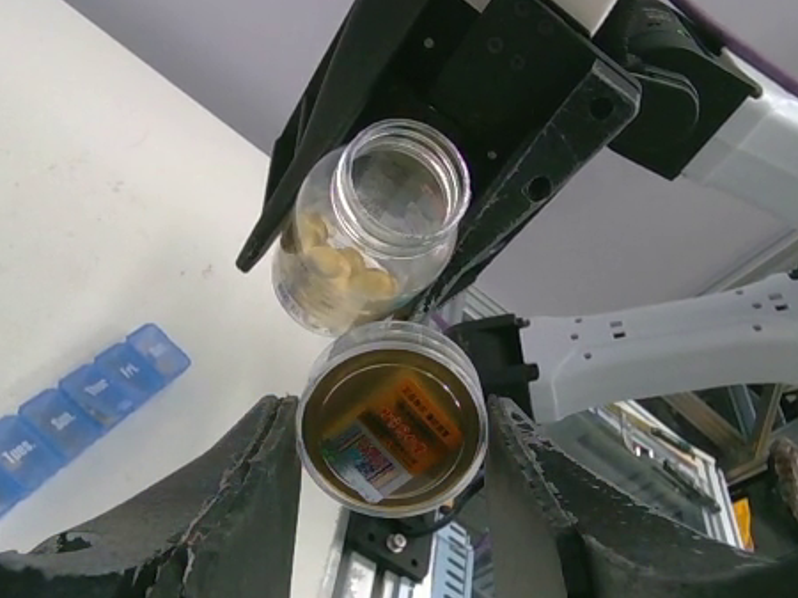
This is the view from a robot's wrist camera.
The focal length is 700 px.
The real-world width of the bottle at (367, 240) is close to 4.7 centimeters.
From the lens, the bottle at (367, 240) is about 19.1 centimeters away.
